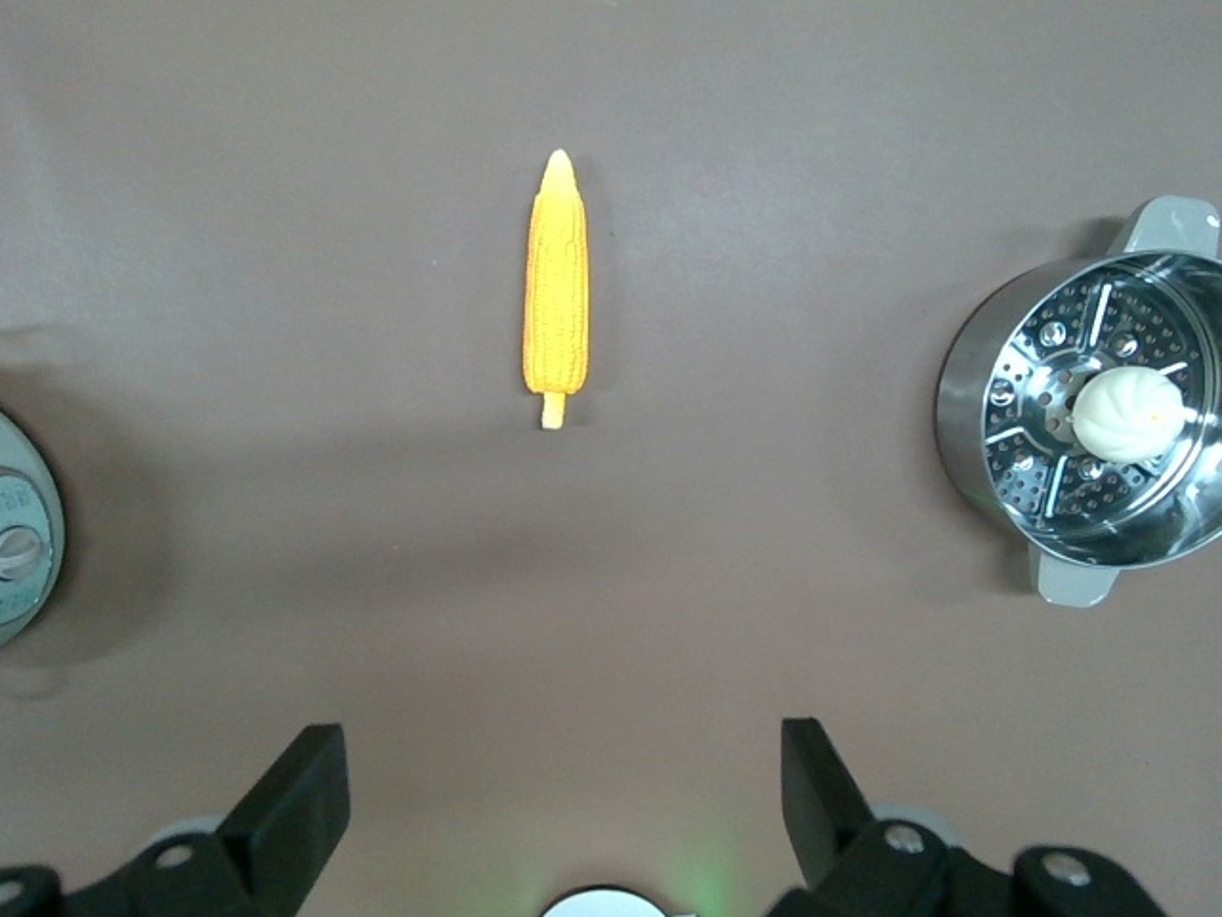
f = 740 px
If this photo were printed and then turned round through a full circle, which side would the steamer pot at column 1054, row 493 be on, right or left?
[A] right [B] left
A
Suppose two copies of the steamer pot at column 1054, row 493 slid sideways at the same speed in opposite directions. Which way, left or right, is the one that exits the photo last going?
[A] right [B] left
B
